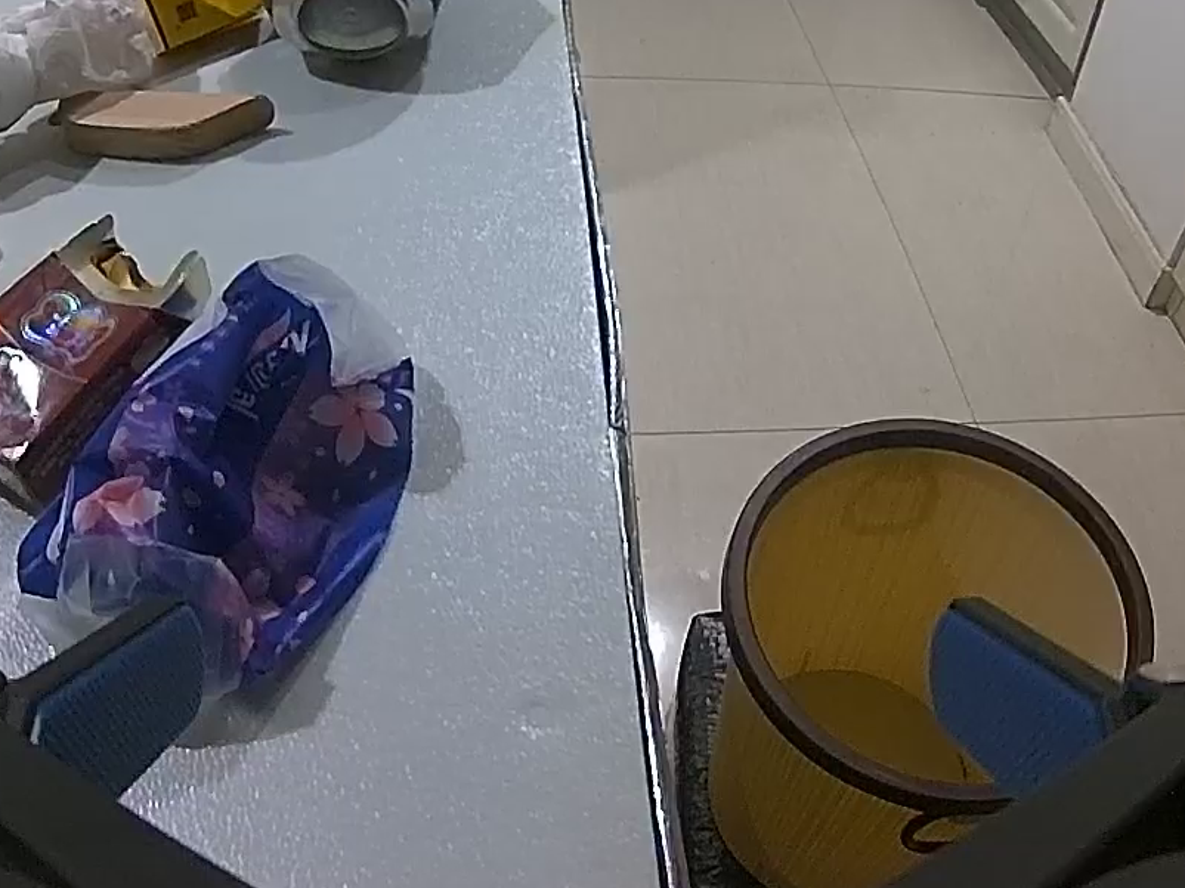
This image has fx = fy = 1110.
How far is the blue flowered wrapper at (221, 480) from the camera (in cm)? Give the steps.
True span ≈ 7.7 cm
Endpoints: (123, 402), (359, 592)
Span in the image = √((359 − 123)² + (592 − 402)²) = 303 px
Distance = focal length × true span / span in the image = 1110 × 7.7 / 303 = 28.2 cm
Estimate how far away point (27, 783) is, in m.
0.075
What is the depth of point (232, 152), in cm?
41.1
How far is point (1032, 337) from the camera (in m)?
1.456
